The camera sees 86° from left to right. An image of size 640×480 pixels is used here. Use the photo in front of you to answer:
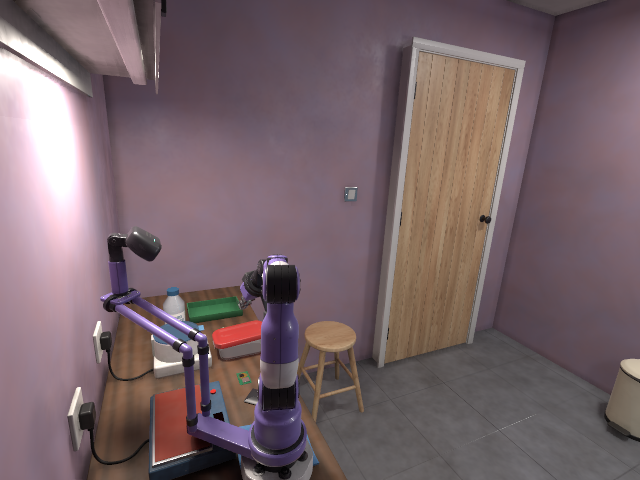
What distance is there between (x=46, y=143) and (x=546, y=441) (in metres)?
2.446

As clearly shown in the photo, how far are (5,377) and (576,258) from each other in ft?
9.464

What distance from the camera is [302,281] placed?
2.090m

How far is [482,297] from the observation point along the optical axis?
112.10 inches

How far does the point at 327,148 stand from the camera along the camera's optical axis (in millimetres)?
1930

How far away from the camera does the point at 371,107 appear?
1.976 m

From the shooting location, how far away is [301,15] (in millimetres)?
1689

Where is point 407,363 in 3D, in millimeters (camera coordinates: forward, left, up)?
(2452, -623, -879)

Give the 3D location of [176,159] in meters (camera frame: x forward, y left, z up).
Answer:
(1.628, 0.678, 0.381)

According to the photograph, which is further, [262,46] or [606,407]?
[606,407]

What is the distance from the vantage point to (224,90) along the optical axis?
5.364 feet

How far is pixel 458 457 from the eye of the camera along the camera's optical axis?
1720 mm

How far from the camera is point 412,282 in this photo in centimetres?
232.7

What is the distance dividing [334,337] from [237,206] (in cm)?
88.7

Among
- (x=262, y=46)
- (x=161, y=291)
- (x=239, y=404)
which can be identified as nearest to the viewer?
(x=239, y=404)

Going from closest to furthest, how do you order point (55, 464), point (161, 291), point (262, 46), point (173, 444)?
1. point (55, 464)
2. point (173, 444)
3. point (262, 46)
4. point (161, 291)

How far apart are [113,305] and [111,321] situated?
0.540 metres

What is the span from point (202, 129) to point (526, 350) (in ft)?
9.128

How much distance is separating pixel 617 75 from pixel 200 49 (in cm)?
239.6

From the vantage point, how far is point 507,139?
7.621 feet

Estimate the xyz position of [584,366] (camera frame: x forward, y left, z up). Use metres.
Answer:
(2.357, -1.811, -0.866)

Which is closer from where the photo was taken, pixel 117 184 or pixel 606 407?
pixel 117 184

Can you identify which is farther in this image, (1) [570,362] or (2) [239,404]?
(1) [570,362]
